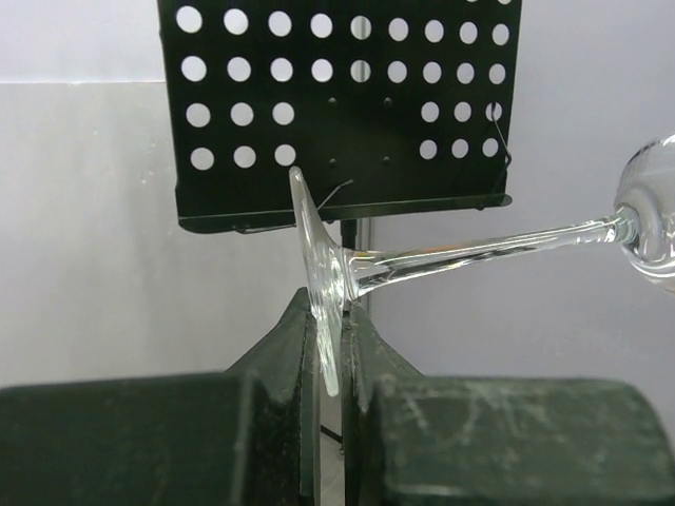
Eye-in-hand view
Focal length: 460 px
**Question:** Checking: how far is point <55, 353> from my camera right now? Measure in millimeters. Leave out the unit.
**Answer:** 564

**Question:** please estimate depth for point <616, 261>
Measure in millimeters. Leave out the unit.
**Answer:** 681

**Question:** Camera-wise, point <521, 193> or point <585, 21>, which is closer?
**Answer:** point <585, 21>

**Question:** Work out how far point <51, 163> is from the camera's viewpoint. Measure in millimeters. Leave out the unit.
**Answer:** 516

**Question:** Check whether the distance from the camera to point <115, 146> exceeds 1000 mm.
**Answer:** No.

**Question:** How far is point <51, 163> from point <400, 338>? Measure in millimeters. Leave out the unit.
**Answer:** 740

